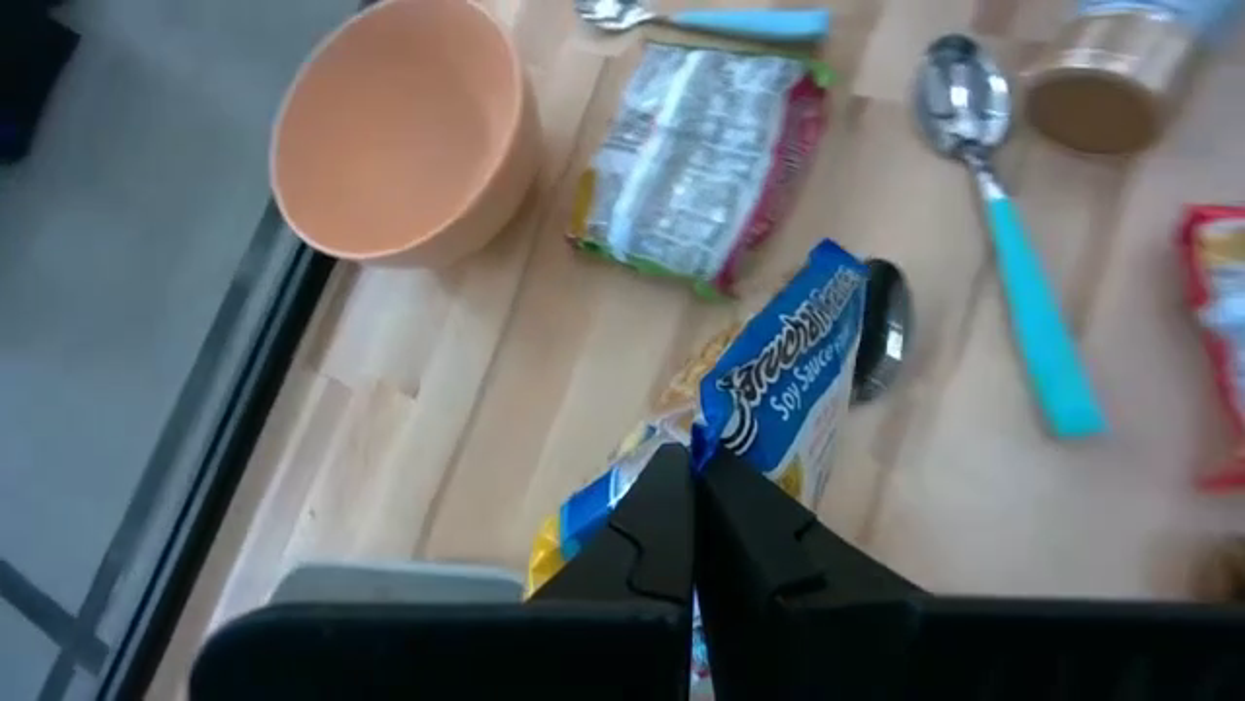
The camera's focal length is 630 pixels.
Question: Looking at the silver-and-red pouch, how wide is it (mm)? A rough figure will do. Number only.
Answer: 98

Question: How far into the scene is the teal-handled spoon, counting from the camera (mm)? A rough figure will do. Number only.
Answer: 283

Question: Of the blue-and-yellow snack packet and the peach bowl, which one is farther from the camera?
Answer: peach bowl

